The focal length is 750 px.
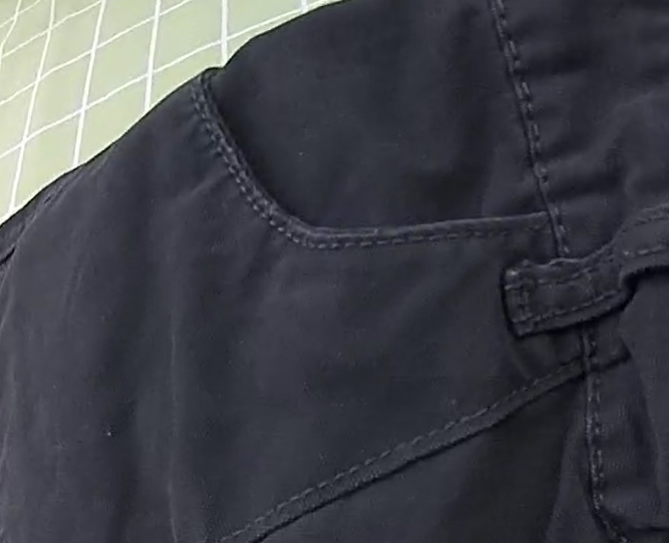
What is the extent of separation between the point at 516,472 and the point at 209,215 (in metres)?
0.09

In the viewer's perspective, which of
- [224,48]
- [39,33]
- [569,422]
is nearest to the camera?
[569,422]

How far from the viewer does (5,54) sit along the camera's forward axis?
44.6 cm

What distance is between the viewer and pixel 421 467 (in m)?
0.13

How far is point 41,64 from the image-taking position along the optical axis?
416 millimetres

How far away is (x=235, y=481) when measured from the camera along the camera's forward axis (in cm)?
14.3

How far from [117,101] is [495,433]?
289 millimetres

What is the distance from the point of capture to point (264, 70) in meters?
0.17

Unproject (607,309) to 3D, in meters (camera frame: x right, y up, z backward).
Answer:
(0.051, -0.006, -0.134)

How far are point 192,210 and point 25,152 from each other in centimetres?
24.8

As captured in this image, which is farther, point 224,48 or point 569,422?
point 224,48

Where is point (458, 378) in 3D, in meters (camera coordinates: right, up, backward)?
(0.024, -0.021, -0.142)

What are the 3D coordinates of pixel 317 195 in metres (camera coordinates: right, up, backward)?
(-0.004, 0.017, -0.164)

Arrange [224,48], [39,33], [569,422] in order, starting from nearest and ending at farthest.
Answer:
[569,422] < [224,48] < [39,33]

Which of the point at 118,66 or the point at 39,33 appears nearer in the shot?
the point at 118,66

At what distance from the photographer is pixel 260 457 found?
14.4 centimetres

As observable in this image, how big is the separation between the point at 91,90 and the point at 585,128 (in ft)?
0.99

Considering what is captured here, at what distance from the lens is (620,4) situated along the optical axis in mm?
140

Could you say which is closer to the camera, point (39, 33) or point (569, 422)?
point (569, 422)

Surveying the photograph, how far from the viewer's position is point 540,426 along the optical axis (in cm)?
13.6

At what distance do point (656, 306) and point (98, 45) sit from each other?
0.36 m

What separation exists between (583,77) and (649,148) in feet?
0.07

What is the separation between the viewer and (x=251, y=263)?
0.16 meters
